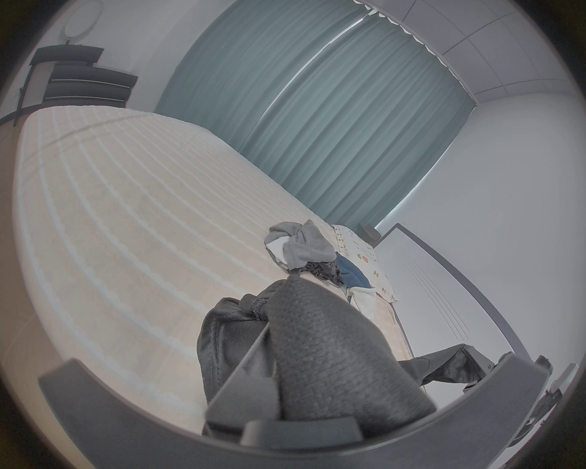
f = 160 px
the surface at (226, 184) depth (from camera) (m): 0.66
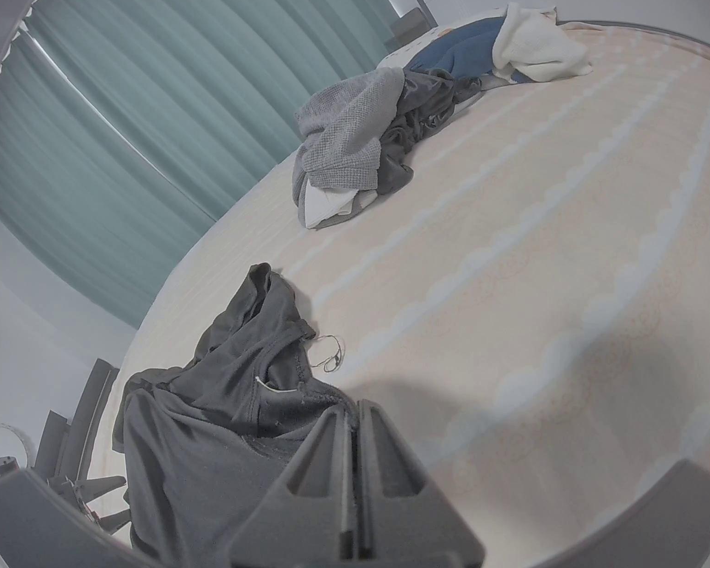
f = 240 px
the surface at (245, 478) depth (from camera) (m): 0.13
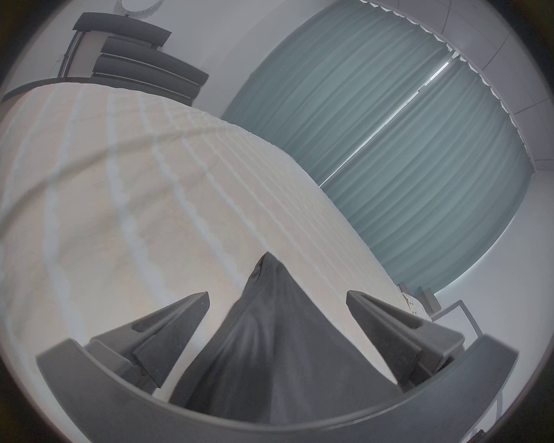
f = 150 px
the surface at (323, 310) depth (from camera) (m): 0.22
